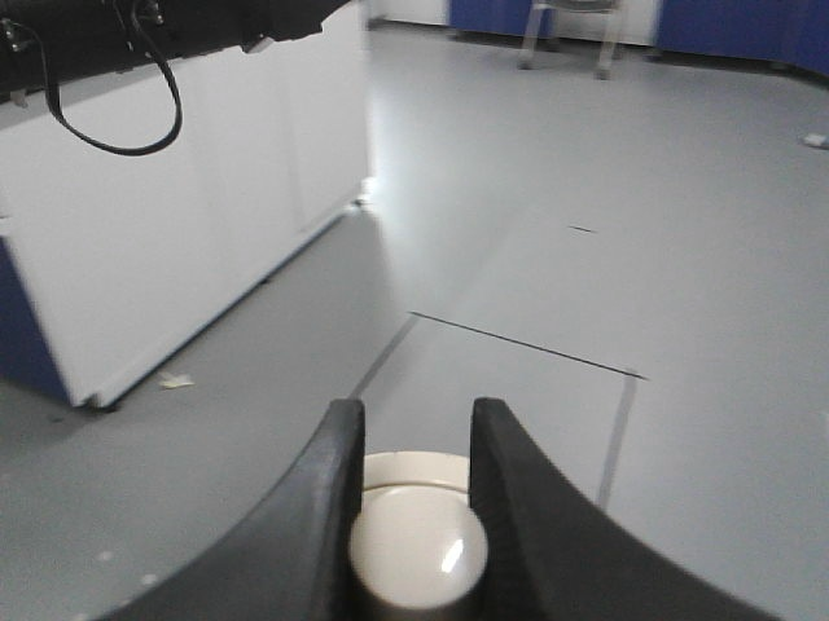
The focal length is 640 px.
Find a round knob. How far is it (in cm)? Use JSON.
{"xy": [417, 550], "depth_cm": 7.5}
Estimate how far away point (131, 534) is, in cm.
122.9
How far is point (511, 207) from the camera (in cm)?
232.8
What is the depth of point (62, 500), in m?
1.04
